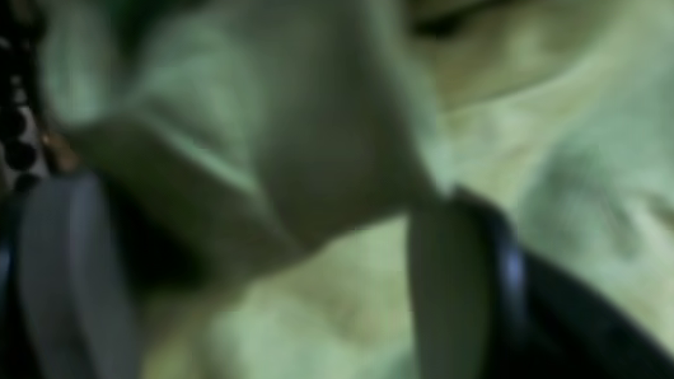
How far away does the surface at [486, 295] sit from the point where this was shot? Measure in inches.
3.2 in
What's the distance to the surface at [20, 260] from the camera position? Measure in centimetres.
7.8 cm
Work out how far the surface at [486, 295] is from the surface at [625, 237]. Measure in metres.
0.104 m
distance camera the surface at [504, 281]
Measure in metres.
0.081 m
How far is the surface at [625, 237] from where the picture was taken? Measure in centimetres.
17.2 cm
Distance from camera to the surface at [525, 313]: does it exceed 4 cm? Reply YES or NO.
YES
